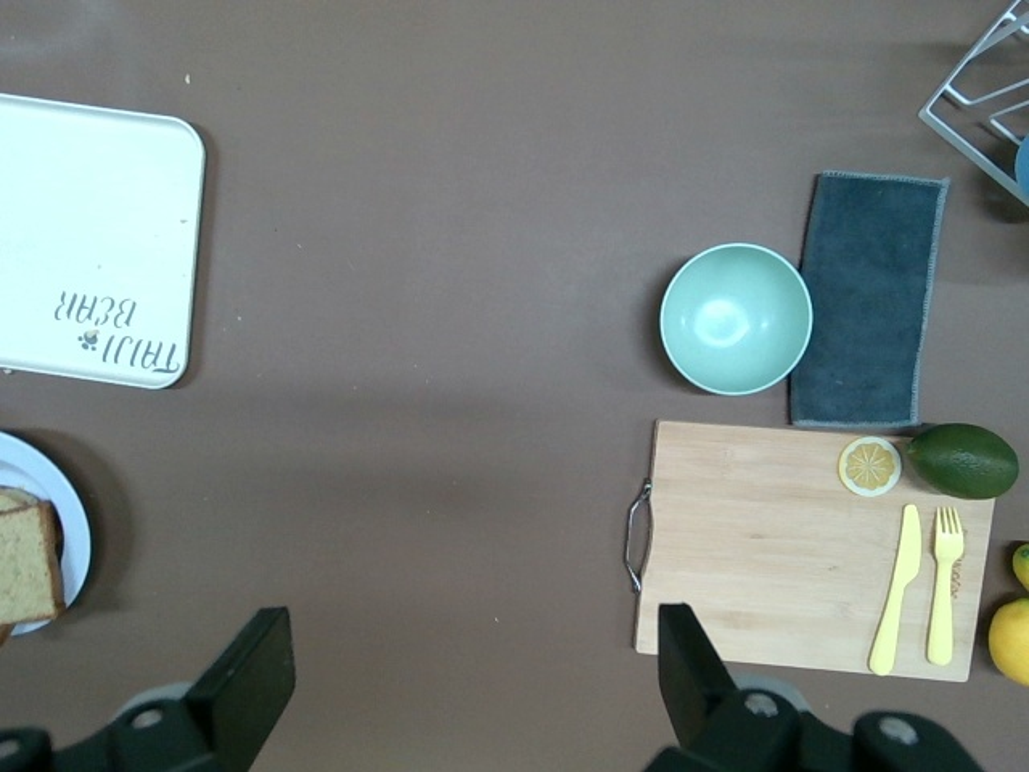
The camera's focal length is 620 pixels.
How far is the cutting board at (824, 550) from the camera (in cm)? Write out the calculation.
True size: about 32.4 cm
Endpoints: (651, 533), (982, 566)
Size in the image = sqrt((982 - 651)^2 + (566 - 533)^2) = 333 px
Distance = focal length * true size / size in the image = 620 * 32.4 / 333 = 60.3 cm
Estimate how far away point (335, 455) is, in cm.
63.0
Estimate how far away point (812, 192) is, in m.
0.585
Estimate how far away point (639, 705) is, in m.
0.640
